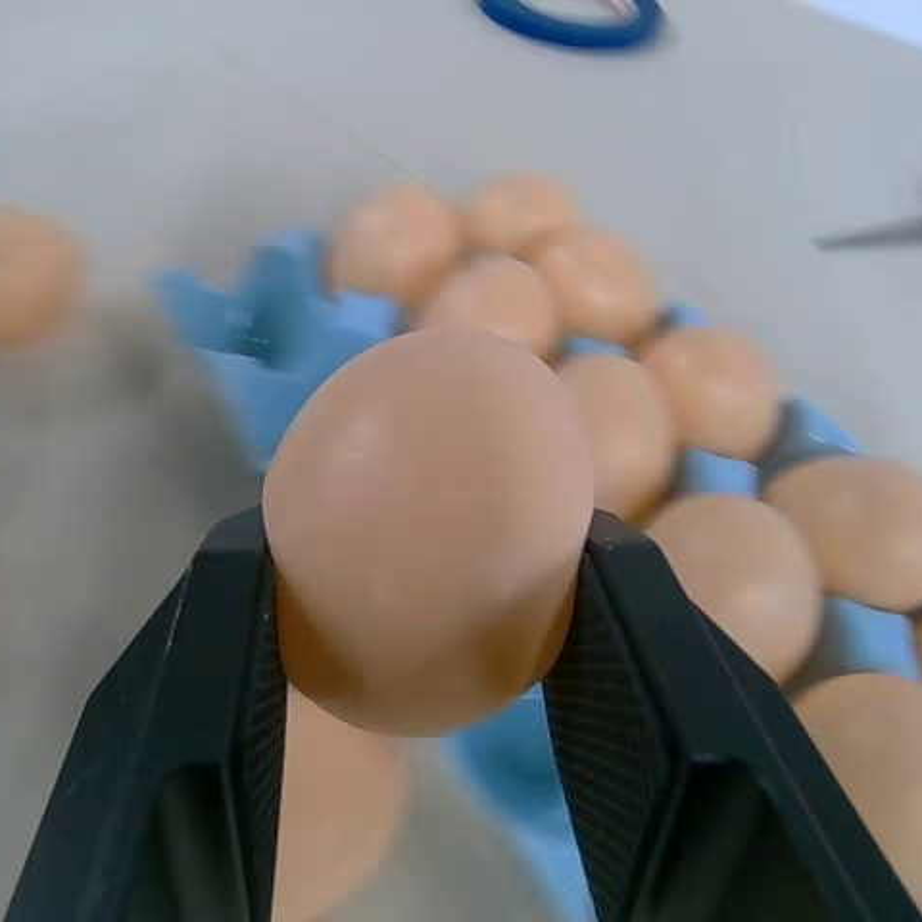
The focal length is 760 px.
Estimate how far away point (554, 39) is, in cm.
47.3
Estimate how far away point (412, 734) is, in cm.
8.0
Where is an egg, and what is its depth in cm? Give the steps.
Position in the image: (425, 523)
Opposite edges: (412, 333), (452, 729)
Size in pixels = sqrt((452 - 412)^2 + (729 - 333)^2) = 398 px
Real size ≈ 4.2 cm
Distance from the camera = focal length * real size / size in pixels = 760 * 4.2 / 398 = 8.0 cm
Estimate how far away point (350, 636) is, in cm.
7.5
